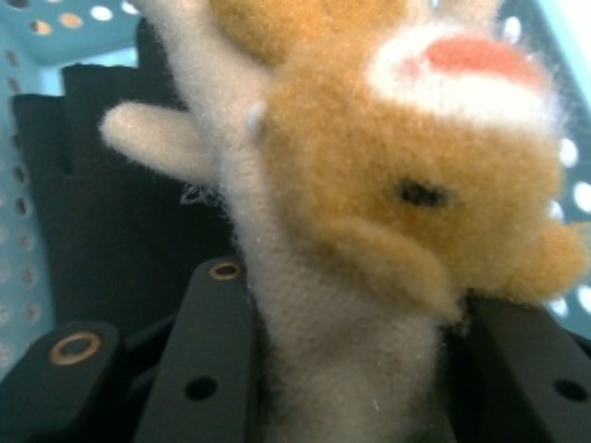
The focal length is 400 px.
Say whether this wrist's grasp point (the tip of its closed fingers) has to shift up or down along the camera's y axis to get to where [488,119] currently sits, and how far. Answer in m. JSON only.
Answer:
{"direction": "up", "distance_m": 0.017}

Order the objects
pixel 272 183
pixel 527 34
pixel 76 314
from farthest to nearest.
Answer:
pixel 76 314
pixel 527 34
pixel 272 183

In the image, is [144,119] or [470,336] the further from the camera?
[144,119]

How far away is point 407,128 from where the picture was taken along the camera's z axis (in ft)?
0.19

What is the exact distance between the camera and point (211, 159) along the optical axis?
8.4 cm

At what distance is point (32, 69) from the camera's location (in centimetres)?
20.4

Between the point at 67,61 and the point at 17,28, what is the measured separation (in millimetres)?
24

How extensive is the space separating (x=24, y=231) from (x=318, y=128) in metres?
0.16

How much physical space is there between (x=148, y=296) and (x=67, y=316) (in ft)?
0.10

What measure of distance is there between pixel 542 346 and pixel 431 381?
0.02 metres

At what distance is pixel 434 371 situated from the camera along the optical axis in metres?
0.07

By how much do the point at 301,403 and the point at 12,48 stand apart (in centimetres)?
21.7

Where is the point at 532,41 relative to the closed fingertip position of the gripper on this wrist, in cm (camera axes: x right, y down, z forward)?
(6.0, -5.7, 0.9)

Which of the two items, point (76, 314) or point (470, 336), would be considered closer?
point (470, 336)

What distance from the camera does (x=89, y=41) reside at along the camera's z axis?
0.677ft

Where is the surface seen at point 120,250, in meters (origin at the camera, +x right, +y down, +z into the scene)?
(-0.063, 0.010, 0.146)

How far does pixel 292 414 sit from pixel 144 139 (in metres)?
0.06

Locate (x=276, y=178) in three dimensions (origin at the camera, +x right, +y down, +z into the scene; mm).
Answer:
(-3, -8, 72)

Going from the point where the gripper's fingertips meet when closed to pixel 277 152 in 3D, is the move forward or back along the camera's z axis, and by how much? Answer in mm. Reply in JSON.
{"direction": "back", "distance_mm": 40}

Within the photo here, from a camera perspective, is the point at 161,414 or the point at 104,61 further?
the point at 104,61

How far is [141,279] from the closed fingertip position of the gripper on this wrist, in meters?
0.08

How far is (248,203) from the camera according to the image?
0.07 metres

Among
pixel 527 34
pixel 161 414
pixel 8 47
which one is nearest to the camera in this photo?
pixel 161 414

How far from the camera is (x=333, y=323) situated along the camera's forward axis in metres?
0.07

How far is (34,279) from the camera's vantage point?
0.548 feet

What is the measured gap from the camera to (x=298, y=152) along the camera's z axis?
0.223 ft

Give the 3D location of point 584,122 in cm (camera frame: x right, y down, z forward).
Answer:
(8.3, -2.8, 11.2)
